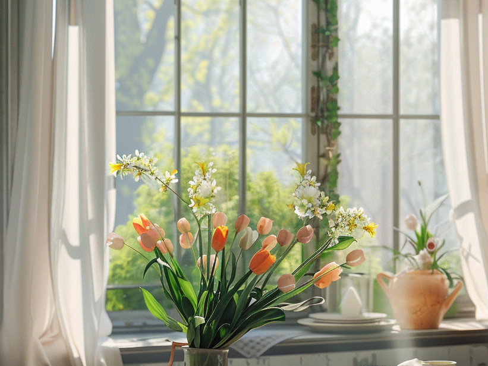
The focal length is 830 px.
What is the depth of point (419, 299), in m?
3.232
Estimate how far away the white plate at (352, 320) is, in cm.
320.7
